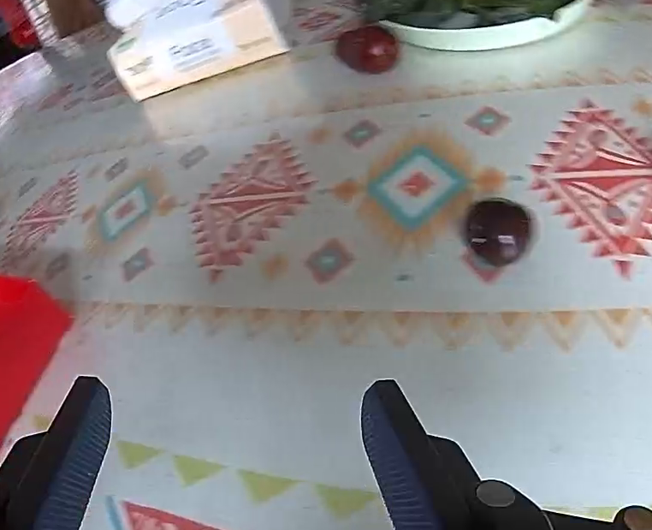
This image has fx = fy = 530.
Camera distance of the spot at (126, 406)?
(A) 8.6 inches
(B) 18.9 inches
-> A
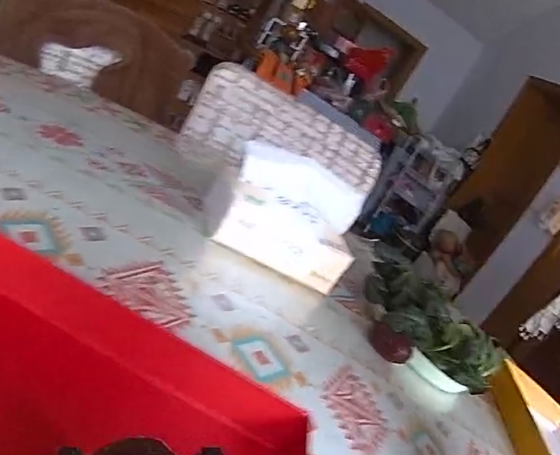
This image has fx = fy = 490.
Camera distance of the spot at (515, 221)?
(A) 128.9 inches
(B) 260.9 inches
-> A
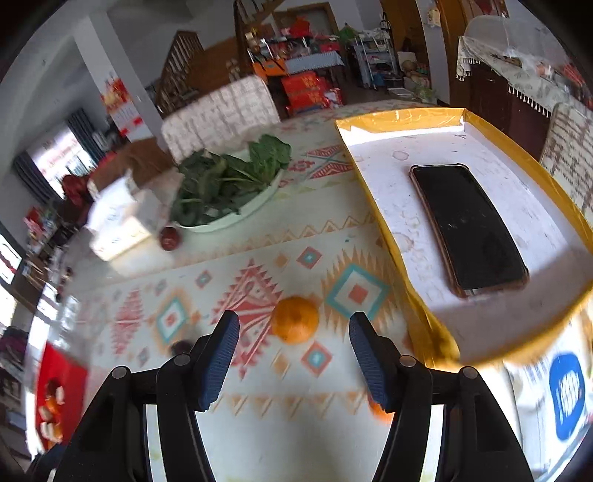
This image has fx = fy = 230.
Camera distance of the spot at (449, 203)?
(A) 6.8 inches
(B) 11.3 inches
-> A
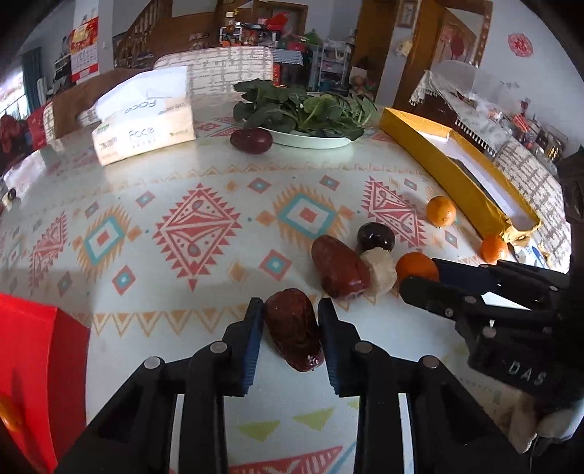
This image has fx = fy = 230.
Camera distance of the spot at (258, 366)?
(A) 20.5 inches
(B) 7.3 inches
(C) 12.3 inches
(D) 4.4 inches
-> D
